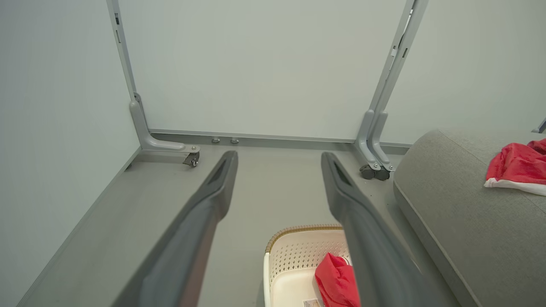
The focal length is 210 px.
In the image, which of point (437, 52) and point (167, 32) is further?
point (437, 52)

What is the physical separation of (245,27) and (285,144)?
1.723ft

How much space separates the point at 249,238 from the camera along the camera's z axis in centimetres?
60.1

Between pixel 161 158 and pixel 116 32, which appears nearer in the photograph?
pixel 116 32

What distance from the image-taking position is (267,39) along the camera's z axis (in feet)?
2.373

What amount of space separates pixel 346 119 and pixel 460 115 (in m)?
0.559

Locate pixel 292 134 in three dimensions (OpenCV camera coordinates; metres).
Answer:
(0.092, -0.055, 0.944)

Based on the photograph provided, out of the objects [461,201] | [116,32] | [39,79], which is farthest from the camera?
[116,32]

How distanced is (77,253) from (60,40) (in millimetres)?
512

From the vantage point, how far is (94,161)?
1.727 ft

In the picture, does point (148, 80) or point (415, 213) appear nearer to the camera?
point (415, 213)

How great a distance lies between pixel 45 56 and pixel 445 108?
1.343m

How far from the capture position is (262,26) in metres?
0.700

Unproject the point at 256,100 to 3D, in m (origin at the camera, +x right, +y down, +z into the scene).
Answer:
(-0.064, -0.187, 0.843)

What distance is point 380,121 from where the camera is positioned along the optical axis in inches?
36.38

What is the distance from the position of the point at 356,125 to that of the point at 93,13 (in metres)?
0.968

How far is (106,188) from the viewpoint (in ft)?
1.891

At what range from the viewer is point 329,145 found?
40.47 inches

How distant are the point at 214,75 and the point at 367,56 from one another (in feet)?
1.898

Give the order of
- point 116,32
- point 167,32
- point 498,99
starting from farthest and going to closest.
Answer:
point 498,99, point 167,32, point 116,32

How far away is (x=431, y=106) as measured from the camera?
915 mm

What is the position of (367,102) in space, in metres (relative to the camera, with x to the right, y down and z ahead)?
(0.409, -0.190, 0.887)

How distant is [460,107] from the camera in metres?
0.925
